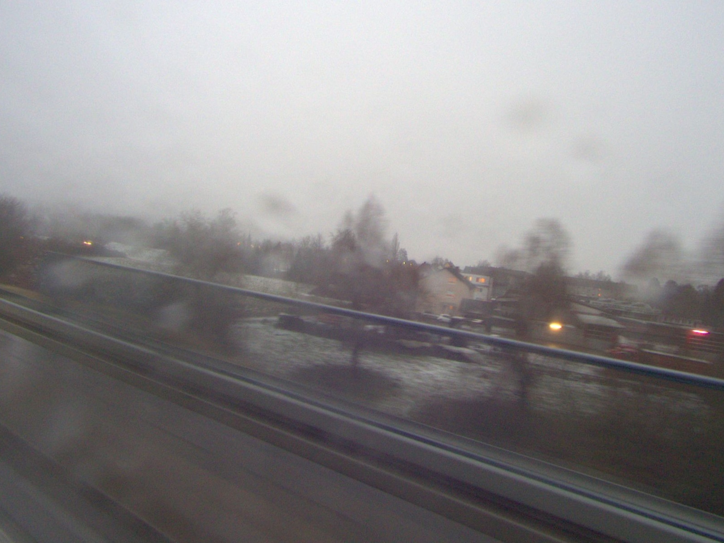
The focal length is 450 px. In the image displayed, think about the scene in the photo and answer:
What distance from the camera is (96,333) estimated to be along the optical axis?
4174 millimetres

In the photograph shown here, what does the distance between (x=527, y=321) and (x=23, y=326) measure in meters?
14.0

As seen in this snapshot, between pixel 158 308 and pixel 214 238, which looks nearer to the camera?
pixel 158 308

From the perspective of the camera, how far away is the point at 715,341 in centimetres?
1769

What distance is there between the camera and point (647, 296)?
28521 millimetres

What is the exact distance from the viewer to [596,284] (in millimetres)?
14018

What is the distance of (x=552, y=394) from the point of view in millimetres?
14938

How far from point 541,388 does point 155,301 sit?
481 inches

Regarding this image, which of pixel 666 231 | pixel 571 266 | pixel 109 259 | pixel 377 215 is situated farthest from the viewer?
pixel 377 215

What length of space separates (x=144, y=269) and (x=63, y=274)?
2213mm

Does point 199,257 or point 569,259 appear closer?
point 199,257

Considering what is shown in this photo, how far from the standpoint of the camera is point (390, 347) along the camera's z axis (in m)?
3.60

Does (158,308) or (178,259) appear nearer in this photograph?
(158,308)

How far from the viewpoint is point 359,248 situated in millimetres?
38087

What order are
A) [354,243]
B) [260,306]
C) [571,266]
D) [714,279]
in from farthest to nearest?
[354,243] → [571,266] → [714,279] → [260,306]

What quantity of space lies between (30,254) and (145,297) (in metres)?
38.6

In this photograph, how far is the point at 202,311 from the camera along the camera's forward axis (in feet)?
16.5

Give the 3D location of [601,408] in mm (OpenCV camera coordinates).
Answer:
(8143, 4492, 14726)

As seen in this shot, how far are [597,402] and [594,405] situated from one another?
14 centimetres

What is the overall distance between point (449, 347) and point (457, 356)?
8 centimetres

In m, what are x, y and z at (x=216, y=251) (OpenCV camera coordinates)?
(-7.87, -1.02, 24.58)

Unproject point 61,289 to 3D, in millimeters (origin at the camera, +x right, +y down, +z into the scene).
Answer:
(-4557, 272, 7010)

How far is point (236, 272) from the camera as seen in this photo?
45635 millimetres
